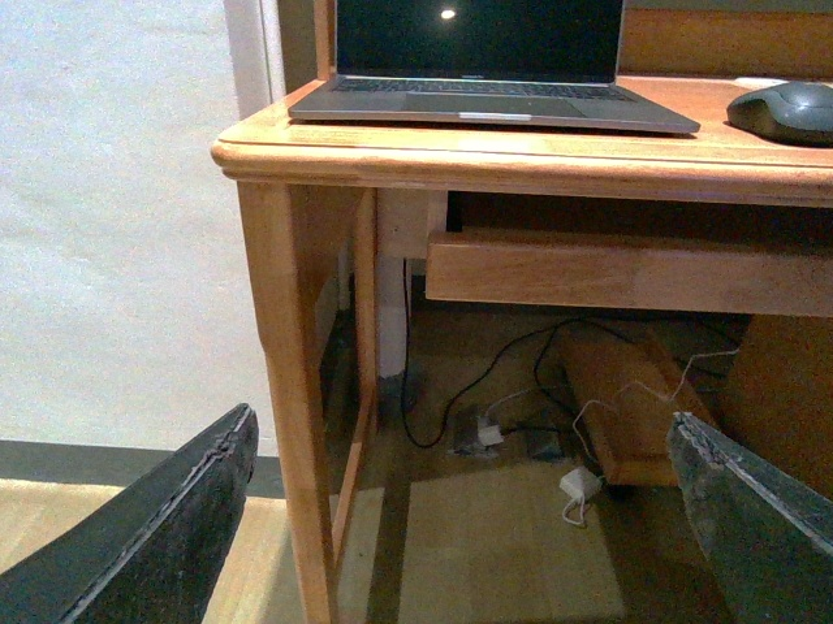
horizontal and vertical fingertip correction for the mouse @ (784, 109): right 254mm, up 16mm
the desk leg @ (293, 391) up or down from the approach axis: down
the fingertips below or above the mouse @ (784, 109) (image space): below
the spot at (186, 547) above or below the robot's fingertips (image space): below
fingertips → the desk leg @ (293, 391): 365mm
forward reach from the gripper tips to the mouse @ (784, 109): 314mm
